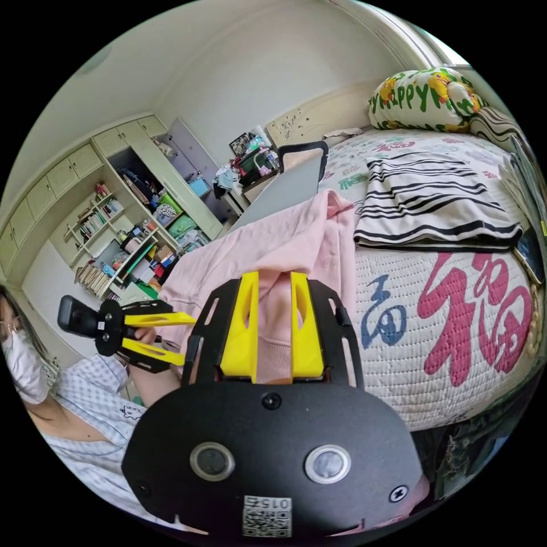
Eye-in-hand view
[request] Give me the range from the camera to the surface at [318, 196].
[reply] about 310 millimeters
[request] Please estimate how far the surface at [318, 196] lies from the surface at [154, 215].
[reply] about 2629 millimeters
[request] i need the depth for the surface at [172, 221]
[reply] about 2197 millimeters
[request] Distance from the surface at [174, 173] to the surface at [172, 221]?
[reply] about 903 millimeters
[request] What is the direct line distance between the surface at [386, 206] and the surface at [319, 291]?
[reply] about 298 millimeters
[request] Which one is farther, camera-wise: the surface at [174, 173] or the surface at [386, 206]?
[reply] the surface at [174, 173]
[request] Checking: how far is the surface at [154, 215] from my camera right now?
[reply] about 1965 millimeters
